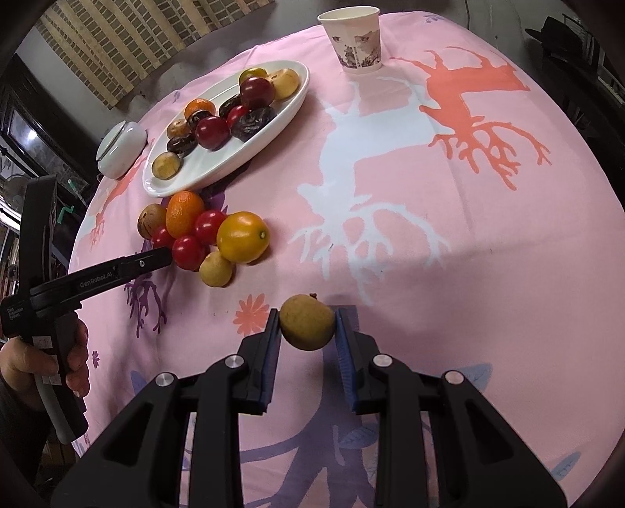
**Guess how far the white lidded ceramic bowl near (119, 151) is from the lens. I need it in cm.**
Around 34.3 cm.

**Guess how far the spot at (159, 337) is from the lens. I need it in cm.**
Around 18.8 cm.

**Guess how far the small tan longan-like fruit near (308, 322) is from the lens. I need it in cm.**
Around 10.6 cm.

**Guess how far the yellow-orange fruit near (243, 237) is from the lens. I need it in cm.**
Around 15.5 cm.

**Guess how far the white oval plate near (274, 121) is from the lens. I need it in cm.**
Around 18.4 cm.

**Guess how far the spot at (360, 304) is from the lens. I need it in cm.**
Around 14.1 cm.

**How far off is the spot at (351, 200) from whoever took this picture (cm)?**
Depth: 16.7 cm.

